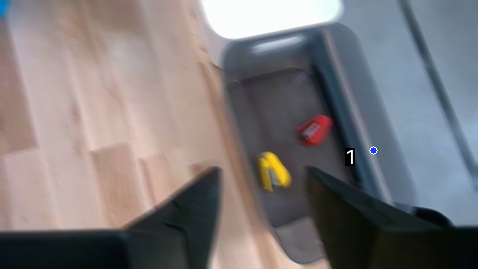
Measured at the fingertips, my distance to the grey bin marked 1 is 204mm.
